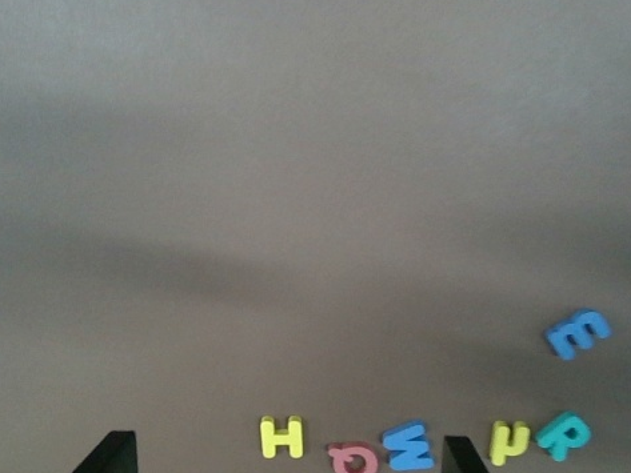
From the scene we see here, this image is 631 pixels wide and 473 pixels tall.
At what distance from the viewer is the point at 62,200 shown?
0.346 metres

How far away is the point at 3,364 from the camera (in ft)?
1.233

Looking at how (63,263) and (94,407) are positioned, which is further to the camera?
(94,407)

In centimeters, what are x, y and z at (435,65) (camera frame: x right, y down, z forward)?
(7.3, -10.3, 31.7)

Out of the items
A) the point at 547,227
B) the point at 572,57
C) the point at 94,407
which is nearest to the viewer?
the point at 572,57

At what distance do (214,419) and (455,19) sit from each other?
1.037ft

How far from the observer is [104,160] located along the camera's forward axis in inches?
13.32

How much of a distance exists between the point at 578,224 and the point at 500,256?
0.175 feet

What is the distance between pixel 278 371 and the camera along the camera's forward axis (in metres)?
0.368

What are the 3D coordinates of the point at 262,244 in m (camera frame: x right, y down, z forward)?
(-0.036, 0.006, 0.347)

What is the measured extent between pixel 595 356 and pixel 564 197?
0.118m

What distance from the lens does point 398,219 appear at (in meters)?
0.339

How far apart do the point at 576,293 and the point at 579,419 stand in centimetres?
9.6

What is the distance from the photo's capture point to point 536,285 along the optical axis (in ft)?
1.134

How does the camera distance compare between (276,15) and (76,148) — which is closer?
(276,15)

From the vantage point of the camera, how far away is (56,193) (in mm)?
345

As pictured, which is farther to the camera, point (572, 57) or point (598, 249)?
point (598, 249)

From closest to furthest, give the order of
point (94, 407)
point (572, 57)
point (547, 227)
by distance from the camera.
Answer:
1. point (572, 57)
2. point (547, 227)
3. point (94, 407)

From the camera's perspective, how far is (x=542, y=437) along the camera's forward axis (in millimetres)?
364

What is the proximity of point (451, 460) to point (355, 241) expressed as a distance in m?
0.216

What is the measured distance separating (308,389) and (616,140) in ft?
0.863

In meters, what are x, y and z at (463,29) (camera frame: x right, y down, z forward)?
(0.088, -0.122, 0.311)

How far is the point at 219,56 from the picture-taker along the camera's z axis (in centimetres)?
32.1
